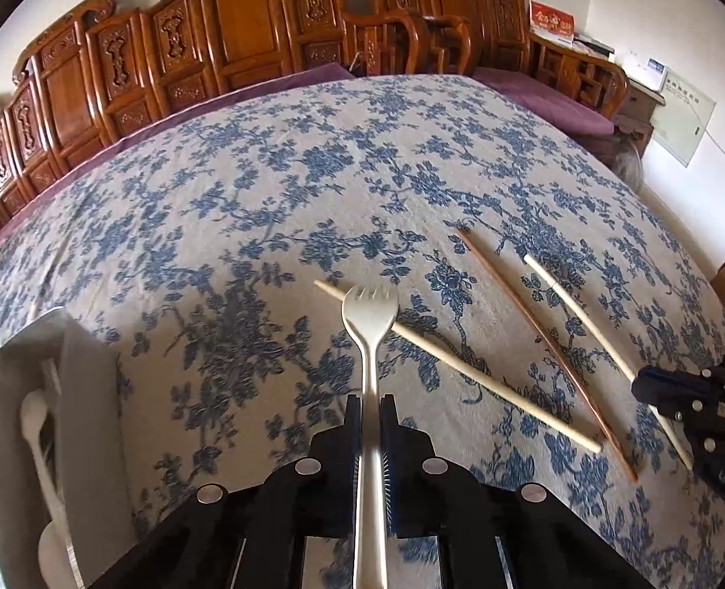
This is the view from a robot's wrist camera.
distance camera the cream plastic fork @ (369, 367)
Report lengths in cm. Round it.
13 centimetres
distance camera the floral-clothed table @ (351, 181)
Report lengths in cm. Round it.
26 centimetres
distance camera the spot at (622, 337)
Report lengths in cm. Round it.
16 centimetres
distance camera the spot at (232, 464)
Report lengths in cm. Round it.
13 centimetres
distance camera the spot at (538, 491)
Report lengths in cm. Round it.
6 centimetres
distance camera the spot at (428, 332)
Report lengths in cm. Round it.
17 centimetres
